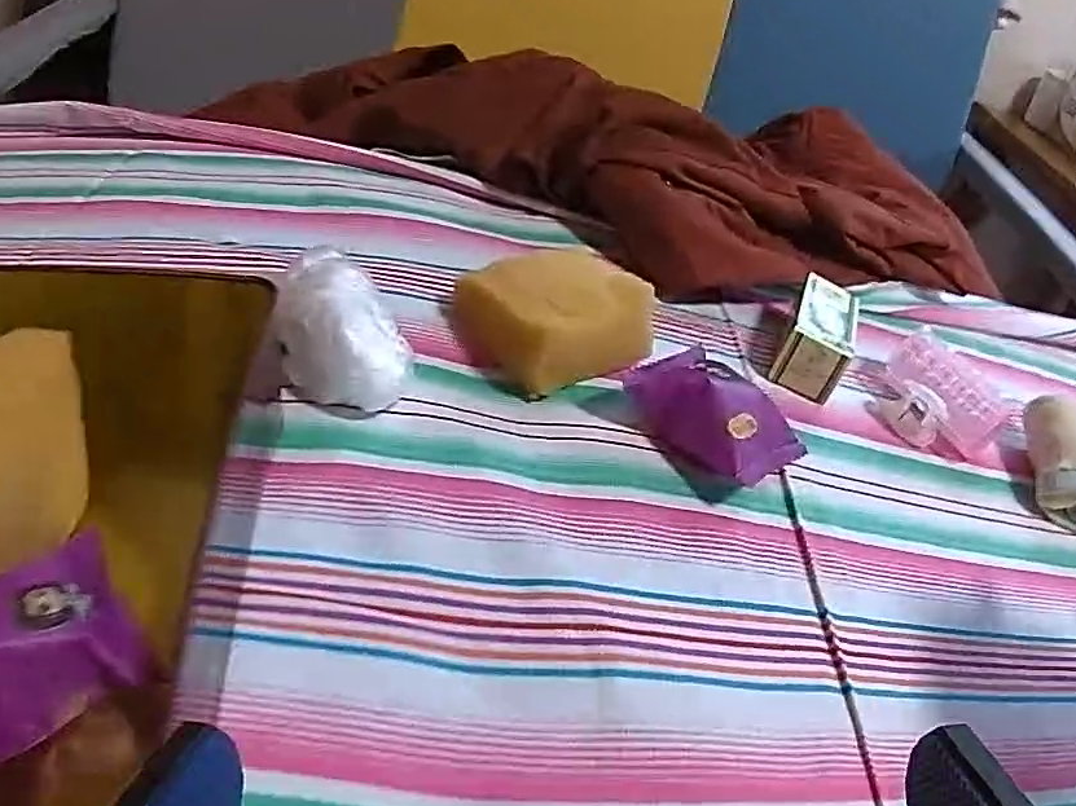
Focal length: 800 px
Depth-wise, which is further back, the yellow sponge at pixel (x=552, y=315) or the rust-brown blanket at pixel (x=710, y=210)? rust-brown blanket
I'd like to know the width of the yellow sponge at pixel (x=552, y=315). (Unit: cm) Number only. 7.8
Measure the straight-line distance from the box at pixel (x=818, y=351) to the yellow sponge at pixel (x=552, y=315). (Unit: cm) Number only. 13.0
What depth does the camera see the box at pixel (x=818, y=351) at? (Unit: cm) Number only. 34.9
